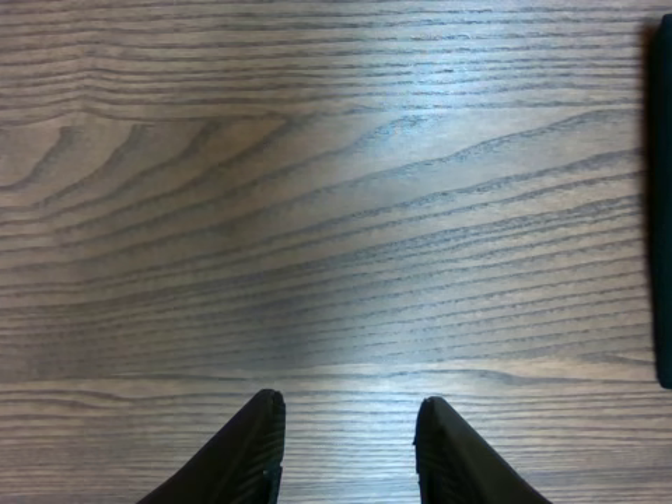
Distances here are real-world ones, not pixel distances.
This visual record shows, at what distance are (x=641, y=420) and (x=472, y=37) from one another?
21.6 cm

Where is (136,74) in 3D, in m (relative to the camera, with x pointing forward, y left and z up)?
(0.187, 0.081, 0.072)

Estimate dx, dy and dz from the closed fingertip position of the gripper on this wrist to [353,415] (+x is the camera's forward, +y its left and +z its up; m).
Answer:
(0.141, -0.006, -0.051)

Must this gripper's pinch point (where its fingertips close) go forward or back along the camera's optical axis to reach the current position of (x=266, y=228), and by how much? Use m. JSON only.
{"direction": "forward", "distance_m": 0.111}

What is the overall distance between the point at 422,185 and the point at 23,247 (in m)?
0.182

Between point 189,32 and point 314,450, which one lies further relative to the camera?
point 314,450

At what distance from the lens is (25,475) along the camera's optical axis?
9.79 inches

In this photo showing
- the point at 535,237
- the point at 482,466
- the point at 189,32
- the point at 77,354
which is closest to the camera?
the point at 482,466

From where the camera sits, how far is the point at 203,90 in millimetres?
189

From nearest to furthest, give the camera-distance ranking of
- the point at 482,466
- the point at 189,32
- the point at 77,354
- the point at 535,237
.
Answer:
the point at 482,466 → the point at 189,32 → the point at 535,237 → the point at 77,354

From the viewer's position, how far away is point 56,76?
188 millimetres

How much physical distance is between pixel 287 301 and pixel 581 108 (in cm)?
15.6

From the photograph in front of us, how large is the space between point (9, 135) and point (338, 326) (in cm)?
16.5

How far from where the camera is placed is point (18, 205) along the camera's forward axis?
0.204 m

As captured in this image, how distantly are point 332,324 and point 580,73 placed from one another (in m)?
0.155

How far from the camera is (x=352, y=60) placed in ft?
0.606

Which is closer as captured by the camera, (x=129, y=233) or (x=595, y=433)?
(x=129, y=233)

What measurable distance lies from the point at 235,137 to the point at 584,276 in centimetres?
17.3

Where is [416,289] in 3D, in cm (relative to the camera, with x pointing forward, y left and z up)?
(21.4, -3.8, -1.8)

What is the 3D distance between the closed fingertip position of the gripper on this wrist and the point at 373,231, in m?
0.120

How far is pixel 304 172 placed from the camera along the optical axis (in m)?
0.198

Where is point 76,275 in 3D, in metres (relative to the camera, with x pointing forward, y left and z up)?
(0.214, 0.120, -0.011)

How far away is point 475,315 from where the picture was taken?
0.218m

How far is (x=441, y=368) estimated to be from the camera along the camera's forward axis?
0.227m

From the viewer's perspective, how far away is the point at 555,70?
0.605ft

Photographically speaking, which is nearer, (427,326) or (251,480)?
(251,480)

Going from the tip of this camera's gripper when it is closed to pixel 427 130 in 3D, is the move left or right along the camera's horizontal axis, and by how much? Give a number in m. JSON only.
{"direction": "right", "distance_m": 0.036}
